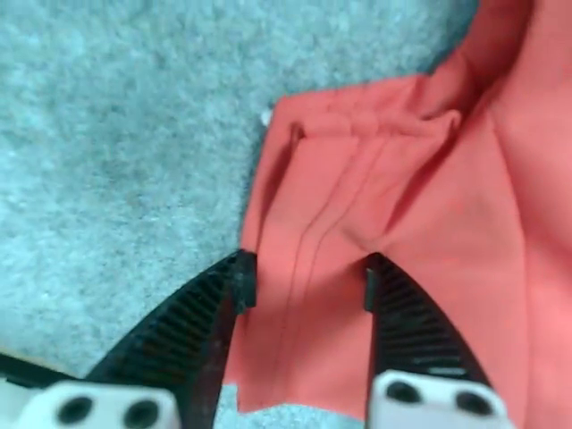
**For my depth test, please say which of the spot at <438, 270> and the spot at <149, 379> is the farther object.**
The spot at <438, 270>

**Calculate the distance from the spot at <224, 215> to the spot at <280, 65>. Measure in inches. Round it.**
2 inches

**What distance is the red shirt at pixel <357, 205> from the camera at, in inches? Round it.**
4 inches

**Give me the range from the camera to the spot at <224, 215>. Measure in inches. Round it.**
5 inches

